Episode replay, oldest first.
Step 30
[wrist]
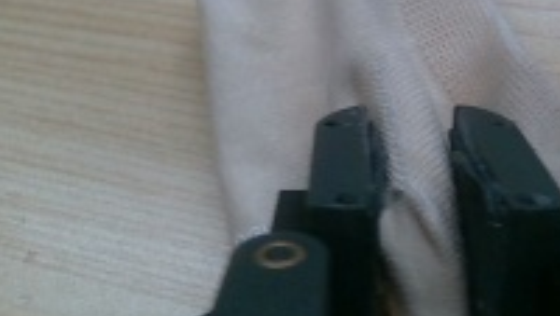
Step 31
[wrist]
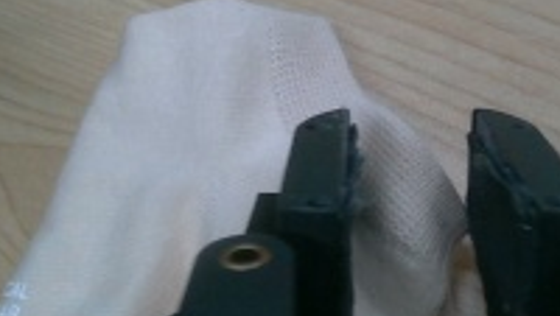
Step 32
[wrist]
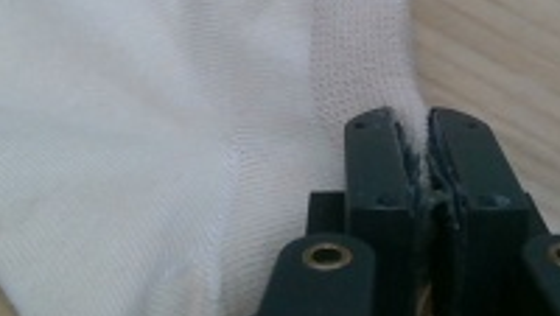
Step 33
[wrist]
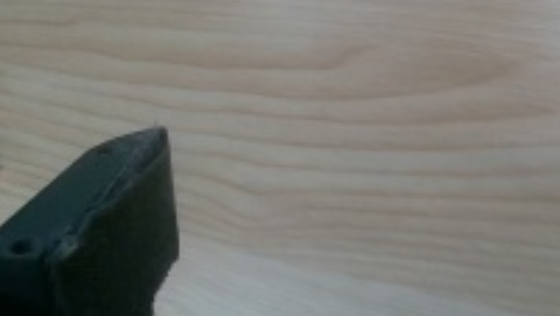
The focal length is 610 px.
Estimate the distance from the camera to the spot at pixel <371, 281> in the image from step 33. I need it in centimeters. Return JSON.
{"value_cm": 15.2}
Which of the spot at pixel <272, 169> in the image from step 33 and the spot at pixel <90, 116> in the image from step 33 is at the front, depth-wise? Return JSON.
{"value": "spot at pixel <272, 169> in the image from step 33"}
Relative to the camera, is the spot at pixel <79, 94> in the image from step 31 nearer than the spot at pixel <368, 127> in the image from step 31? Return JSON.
{"value": false}
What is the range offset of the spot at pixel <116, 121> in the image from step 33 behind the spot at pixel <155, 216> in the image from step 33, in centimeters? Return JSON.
{"value_cm": 12.7}
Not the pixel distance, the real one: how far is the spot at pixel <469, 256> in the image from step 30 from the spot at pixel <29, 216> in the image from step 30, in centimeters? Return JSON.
{"value_cm": 8.4}
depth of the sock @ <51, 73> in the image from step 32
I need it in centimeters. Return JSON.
{"value_cm": 12.8}
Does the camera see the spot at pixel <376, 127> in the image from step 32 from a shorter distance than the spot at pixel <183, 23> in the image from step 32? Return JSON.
{"value": true}
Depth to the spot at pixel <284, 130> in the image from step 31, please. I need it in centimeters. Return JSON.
{"value_cm": 10.3}
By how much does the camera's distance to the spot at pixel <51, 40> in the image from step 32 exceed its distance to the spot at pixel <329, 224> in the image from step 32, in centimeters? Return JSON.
{"value_cm": 5.1}
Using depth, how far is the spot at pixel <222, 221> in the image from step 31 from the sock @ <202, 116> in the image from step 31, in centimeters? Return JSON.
{"value_cm": 2.0}
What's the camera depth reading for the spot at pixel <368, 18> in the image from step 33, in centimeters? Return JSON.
{"value_cm": 22.0}
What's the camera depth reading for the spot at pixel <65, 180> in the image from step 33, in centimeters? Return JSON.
{"value_cm": 8.4}
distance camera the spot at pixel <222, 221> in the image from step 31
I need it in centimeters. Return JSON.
{"value_cm": 10.0}
